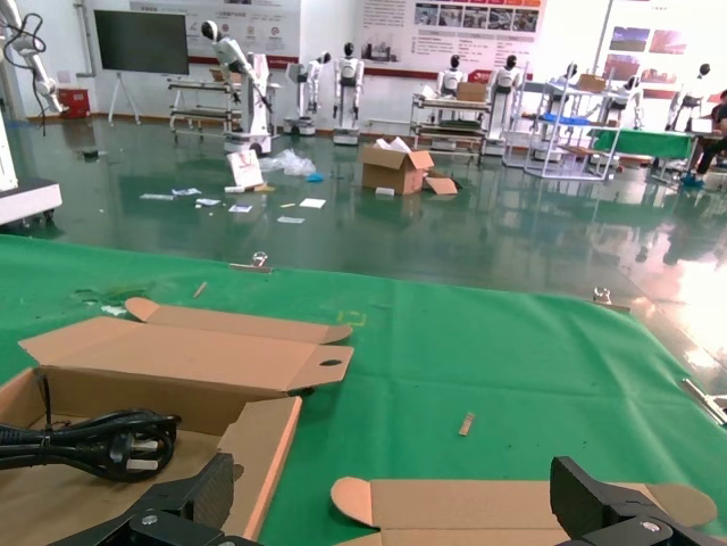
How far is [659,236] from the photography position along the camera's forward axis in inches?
142.29

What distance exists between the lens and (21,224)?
264.0cm

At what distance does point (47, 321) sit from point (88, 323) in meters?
0.09

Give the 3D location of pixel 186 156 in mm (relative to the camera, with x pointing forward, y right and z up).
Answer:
(4787, -1934, 1291)

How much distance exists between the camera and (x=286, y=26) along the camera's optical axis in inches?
212.09

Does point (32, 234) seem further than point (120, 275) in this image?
Yes

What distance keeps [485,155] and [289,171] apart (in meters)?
2.56

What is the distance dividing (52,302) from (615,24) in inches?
240.20

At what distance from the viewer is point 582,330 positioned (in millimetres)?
625

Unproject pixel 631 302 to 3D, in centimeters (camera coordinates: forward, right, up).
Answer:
(255.3, 153.2, -15.0)

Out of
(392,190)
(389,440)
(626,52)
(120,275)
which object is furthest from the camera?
(626,52)

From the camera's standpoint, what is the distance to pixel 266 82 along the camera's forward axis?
5054 mm

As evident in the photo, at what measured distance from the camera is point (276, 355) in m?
0.49

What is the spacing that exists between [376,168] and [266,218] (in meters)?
1.31

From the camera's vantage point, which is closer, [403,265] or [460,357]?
[460,357]

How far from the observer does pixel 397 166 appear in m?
4.01

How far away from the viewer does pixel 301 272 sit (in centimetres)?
75.6
